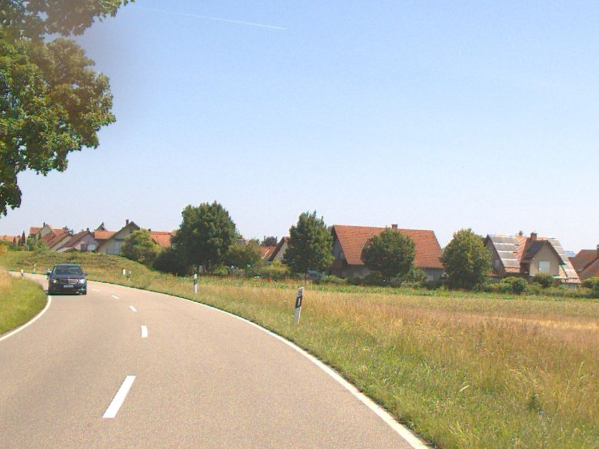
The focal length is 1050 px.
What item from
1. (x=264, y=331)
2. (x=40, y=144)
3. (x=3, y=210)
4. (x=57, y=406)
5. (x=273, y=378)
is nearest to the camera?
(x=57, y=406)

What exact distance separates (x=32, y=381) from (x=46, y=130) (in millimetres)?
23613

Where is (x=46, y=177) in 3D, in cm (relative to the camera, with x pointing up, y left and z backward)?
(154, 878, -3633)

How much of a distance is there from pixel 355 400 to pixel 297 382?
1949mm

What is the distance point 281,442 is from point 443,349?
8.12 m

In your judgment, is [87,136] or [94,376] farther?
[87,136]

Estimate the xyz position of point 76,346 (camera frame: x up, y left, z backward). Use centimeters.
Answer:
(-219, 421, -1966)

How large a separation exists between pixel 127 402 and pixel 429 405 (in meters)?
3.47

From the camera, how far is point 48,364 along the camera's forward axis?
16.2m

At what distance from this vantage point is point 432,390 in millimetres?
11503

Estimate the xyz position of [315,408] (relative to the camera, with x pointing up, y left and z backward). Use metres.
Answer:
(-1.90, -0.17, -11.31)

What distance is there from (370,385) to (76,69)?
3022 centimetres

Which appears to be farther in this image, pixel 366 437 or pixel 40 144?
pixel 40 144

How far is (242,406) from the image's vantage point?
11.5m

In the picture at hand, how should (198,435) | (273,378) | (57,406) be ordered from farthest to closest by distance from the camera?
(273,378) → (57,406) → (198,435)

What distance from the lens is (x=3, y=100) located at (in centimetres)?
3679

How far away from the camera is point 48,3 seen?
14.6 metres

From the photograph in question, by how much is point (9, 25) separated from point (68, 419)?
22.1 feet

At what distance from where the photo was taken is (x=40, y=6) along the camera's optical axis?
48.0ft

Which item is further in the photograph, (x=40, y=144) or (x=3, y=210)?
(x=3, y=210)

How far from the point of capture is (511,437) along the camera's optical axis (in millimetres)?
8176

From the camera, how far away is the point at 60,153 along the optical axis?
3955cm

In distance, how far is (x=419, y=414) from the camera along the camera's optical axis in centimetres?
1034
